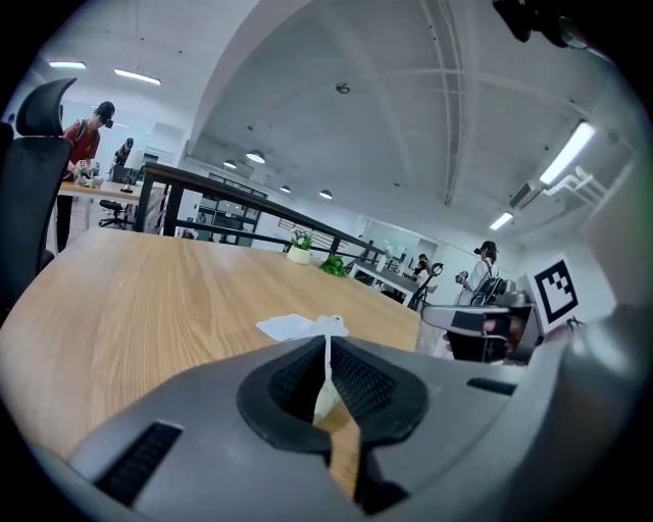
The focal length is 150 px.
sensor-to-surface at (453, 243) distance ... 4.16 meters
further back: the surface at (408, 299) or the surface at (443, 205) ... the surface at (443, 205)
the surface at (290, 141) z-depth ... 3.96 meters
